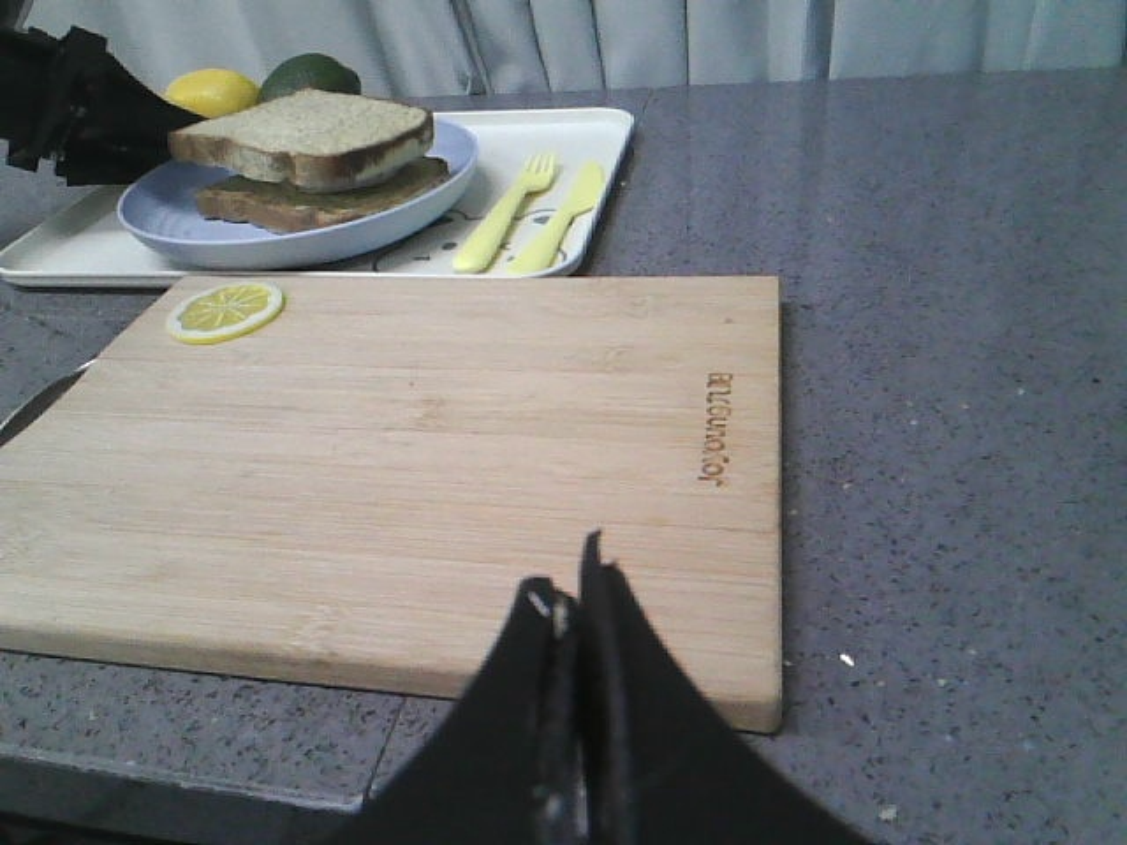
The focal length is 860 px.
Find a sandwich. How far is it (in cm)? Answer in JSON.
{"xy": [314, 157], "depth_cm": 50.4}
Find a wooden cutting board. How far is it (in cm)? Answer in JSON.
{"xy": [319, 497], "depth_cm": 33.0}
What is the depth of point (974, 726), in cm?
24.7
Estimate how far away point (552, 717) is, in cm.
8.0
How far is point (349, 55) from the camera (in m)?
0.79
